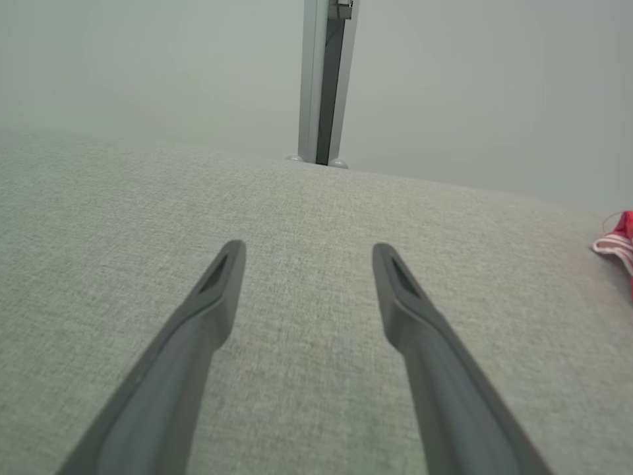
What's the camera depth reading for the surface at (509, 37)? 46.7 centimetres
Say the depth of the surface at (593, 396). 11.8 centimetres
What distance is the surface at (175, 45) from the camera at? 55.0 centimetres
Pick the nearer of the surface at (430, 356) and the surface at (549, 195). the surface at (430, 356)
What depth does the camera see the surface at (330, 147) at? 60.6 centimetres
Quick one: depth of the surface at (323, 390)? 10.9 centimetres
